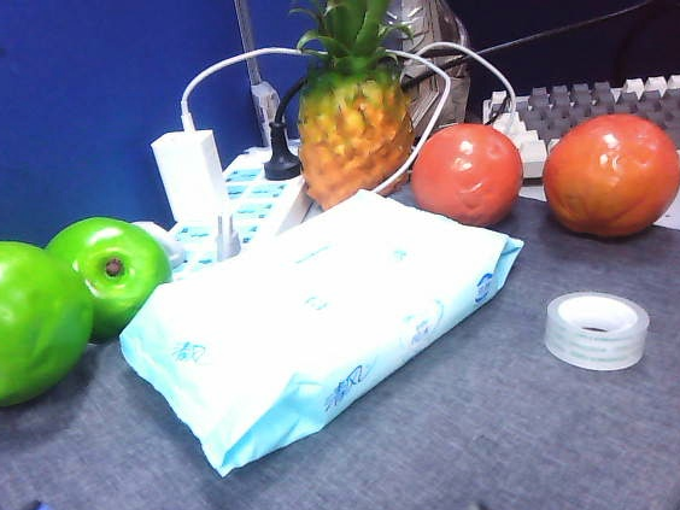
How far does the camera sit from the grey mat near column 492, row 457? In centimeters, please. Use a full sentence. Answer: Along the camera's viewing axis, the grey mat near column 492, row 457 is 24 cm out.
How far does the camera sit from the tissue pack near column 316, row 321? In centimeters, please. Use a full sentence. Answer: Along the camera's viewing axis, the tissue pack near column 316, row 321 is 27 cm out.
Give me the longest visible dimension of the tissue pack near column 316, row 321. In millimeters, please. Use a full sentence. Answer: In real life, the tissue pack near column 316, row 321 is about 213 mm long.
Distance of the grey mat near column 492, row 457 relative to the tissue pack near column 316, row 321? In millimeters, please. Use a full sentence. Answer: The vector from the tissue pack near column 316, row 321 to the grey mat near column 492, row 457 has a length of 100 mm.
